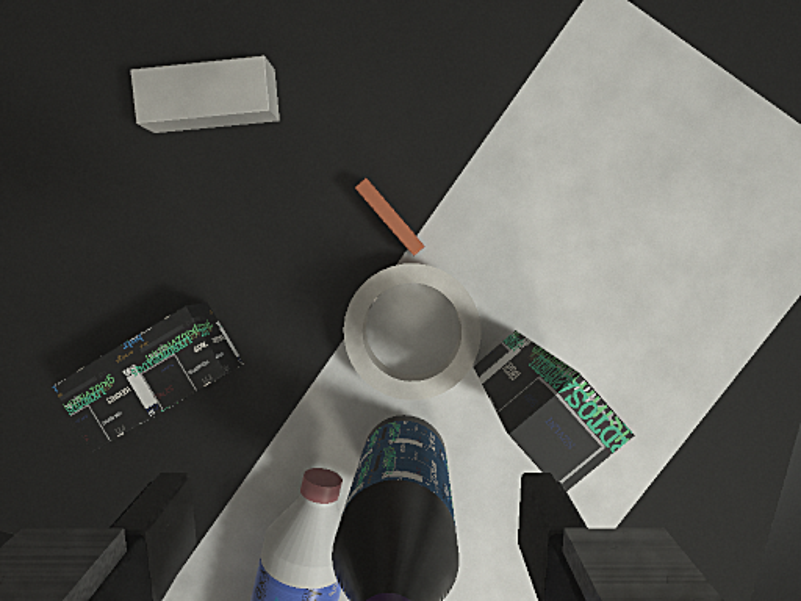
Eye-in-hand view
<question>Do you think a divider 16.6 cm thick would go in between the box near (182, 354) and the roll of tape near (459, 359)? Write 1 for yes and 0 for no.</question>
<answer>0</answer>
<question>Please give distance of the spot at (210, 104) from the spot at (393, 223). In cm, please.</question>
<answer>about 16.3 cm</answer>
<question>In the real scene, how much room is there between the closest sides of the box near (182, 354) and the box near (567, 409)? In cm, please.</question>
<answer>about 18.9 cm</answer>
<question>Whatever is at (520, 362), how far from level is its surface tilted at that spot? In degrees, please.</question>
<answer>about 90°</answer>
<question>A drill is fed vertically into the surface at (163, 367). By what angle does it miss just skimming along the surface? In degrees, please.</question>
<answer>about 90°</answer>
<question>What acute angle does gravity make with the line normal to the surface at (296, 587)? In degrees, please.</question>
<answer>about 4°</answer>
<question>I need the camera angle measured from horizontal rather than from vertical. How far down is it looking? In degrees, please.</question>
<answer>about 85°</answer>
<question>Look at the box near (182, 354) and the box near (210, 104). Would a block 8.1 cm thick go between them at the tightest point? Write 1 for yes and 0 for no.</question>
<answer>1</answer>
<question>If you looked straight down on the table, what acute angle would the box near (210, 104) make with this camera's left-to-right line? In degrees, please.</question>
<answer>about 5°</answer>
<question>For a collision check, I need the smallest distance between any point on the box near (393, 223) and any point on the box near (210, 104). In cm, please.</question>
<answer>about 8.5 cm</answer>
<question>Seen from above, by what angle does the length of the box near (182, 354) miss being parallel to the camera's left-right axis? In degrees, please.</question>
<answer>about 30°</answer>
